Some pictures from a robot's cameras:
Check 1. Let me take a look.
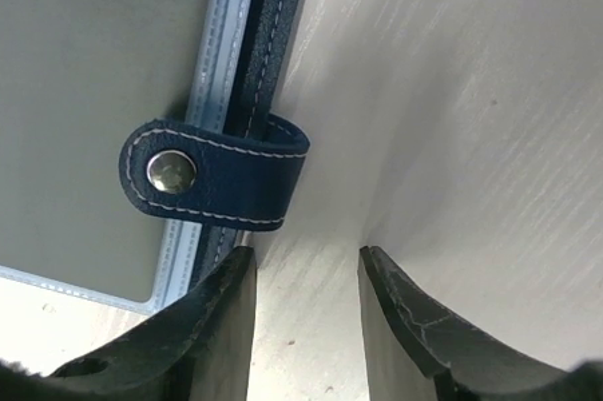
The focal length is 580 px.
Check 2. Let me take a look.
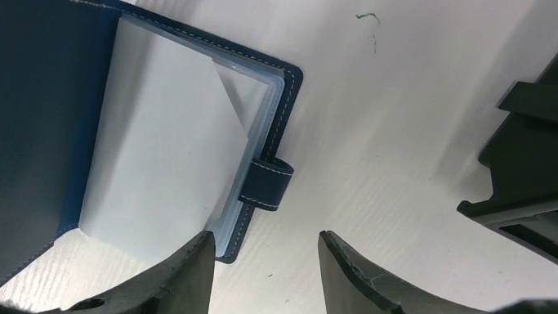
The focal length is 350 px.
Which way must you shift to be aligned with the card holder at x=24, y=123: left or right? Left.
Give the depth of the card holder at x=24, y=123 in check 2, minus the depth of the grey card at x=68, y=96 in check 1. -26 mm.
